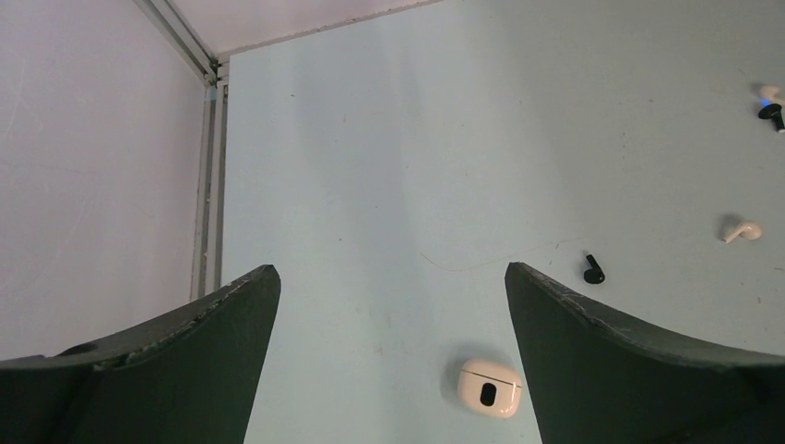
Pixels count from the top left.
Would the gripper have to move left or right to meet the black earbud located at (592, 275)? right
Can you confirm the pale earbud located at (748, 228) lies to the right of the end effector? yes
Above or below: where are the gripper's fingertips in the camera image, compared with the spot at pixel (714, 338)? above
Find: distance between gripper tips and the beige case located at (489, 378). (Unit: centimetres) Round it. roughly 24 cm
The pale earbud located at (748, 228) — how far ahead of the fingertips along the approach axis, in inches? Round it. roughly 6 in
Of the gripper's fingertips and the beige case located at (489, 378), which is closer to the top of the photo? the gripper's fingertips
